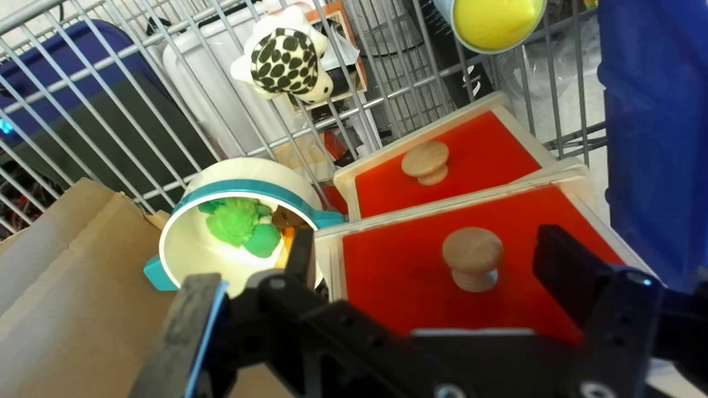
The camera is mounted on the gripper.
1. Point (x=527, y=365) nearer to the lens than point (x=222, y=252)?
yes
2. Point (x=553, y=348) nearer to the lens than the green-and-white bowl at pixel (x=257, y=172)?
yes
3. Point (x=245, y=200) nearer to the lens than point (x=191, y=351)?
no
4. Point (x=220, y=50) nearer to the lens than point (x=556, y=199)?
no
